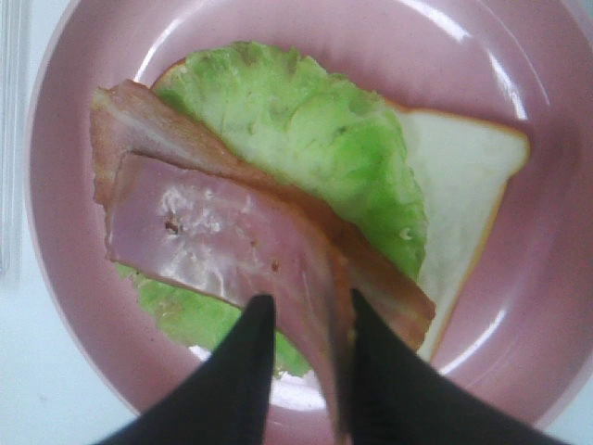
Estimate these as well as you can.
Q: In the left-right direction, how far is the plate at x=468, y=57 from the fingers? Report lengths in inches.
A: 2.2 in to the right
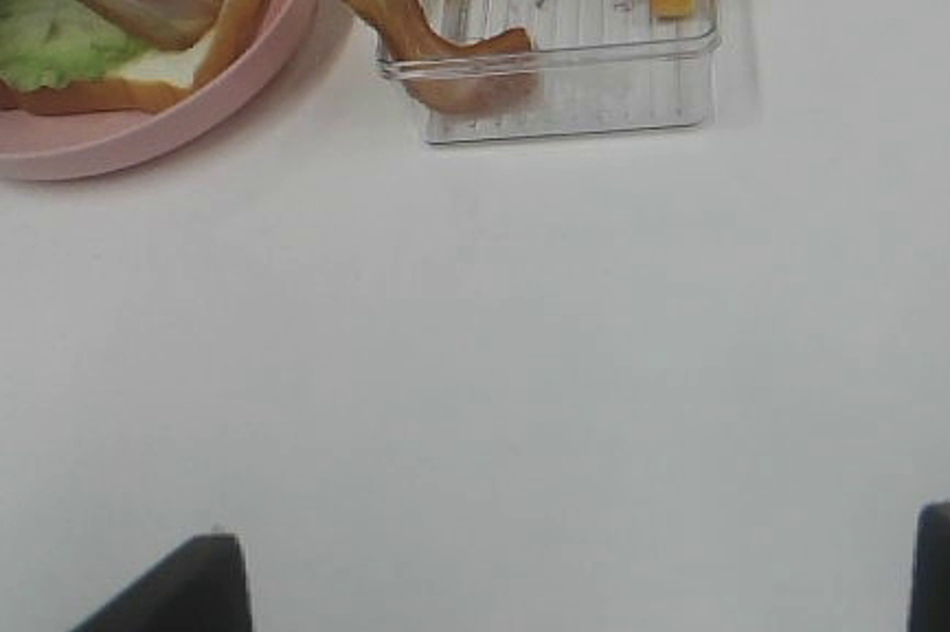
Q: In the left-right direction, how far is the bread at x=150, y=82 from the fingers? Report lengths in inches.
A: 6.6 in to the left
